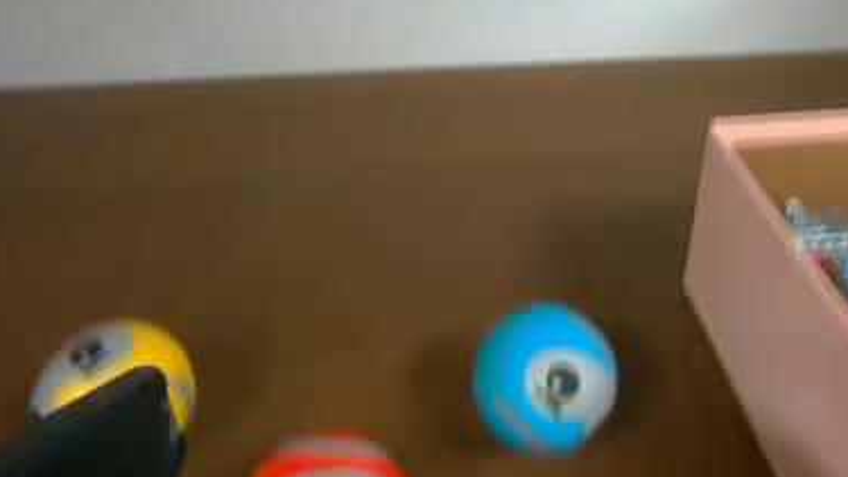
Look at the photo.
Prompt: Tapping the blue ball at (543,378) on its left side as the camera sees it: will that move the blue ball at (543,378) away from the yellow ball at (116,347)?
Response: Yes

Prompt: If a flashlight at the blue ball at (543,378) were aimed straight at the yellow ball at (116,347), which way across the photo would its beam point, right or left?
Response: Left

